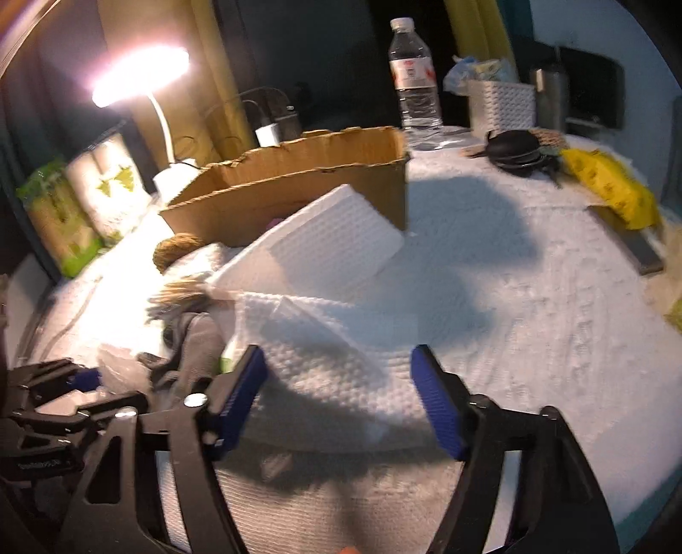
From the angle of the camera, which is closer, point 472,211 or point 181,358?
point 181,358

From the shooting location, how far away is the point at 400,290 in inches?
6.83

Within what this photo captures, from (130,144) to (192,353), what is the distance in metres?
0.72

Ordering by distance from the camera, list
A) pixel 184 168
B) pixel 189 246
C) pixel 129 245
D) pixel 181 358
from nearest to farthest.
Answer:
pixel 181 358, pixel 189 246, pixel 129 245, pixel 184 168

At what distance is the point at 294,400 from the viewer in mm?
116

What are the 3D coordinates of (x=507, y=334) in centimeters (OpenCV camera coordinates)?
(9.9, 3.3, 12.8)

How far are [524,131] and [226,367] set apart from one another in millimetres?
408

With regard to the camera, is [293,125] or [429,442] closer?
[429,442]

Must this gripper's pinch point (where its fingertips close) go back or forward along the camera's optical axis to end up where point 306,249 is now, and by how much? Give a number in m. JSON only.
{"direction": "forward", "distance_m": 0.023}

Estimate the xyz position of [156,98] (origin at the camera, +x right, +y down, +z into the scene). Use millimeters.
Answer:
(-436, -434, 403)

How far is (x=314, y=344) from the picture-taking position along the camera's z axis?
0.415ft

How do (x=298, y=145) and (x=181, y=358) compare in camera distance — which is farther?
(x=298, y=145)

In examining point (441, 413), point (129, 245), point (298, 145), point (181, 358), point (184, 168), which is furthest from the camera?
point (184, 168)

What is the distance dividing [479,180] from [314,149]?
0.658 ft

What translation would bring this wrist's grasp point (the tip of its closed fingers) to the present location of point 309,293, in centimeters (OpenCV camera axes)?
(-1.7, -2.8, 2.3)

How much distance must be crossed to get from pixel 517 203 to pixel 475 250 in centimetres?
9.8

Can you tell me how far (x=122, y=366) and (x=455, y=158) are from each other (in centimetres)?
43.6

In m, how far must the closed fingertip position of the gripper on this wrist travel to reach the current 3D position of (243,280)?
0.07

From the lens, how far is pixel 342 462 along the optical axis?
4.04 inches

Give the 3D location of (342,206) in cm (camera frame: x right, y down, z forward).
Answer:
(0.3, -4.3, 15.2)

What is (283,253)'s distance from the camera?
153 millimetres

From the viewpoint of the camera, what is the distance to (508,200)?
0.22 meters

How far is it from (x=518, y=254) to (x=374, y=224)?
120 mm

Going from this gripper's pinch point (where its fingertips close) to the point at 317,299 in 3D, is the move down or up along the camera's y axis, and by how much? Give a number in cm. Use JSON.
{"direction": "up", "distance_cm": 2.6}

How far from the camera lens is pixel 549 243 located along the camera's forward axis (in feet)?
0.55

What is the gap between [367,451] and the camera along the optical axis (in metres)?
0.10

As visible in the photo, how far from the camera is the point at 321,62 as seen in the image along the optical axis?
645mm
